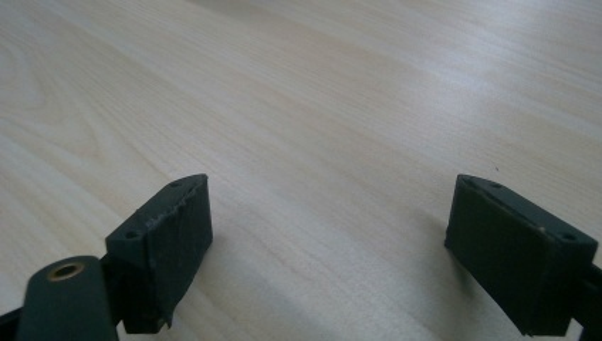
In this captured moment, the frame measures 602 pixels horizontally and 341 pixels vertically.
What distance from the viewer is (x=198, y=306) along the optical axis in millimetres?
91

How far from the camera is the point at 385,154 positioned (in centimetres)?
12.4

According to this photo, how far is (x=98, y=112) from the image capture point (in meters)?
0.138

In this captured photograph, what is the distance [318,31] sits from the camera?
17.4 cm

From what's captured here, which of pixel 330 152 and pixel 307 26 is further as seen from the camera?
pixel 307 26

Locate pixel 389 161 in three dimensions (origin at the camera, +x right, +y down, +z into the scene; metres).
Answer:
(0.035, -0.004, 0.122)

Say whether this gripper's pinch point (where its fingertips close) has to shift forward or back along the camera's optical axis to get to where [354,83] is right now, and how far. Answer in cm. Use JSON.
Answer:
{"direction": "forward", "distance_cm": 3.6}

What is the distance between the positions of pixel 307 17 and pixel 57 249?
16.5cm

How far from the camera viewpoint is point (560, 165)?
4.72 inches

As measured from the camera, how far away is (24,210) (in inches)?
4.36

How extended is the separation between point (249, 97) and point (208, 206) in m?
0.071

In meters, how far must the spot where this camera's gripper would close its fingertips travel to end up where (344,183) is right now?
0.008

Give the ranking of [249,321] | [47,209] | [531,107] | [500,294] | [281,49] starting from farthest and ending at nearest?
[281,49], [531,107], [47,209], [249,321], [500,294]

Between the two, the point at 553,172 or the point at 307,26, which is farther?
the point at 307,26

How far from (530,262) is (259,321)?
69 millimetres

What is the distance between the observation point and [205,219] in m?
0.086

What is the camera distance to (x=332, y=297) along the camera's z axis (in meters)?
0.092

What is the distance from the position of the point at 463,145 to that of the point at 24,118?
190mm

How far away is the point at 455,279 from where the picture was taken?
0.095 meters

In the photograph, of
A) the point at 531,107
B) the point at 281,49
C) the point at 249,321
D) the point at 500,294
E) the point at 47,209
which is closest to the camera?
the point at 500,294

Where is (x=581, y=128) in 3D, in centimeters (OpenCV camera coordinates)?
(12.0, -1.8, 13.1)

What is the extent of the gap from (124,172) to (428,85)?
139 mm

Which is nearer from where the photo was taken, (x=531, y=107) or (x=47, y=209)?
(x=47, y=209)

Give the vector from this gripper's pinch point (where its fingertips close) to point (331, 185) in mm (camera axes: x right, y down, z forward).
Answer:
(3, -1, 3)

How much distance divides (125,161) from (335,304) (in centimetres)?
9.7

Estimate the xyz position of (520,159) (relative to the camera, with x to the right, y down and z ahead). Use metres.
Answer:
(0.087, -0.004, 0.122)

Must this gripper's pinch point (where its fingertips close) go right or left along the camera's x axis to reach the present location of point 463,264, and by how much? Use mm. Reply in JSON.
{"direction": "right", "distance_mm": 38}
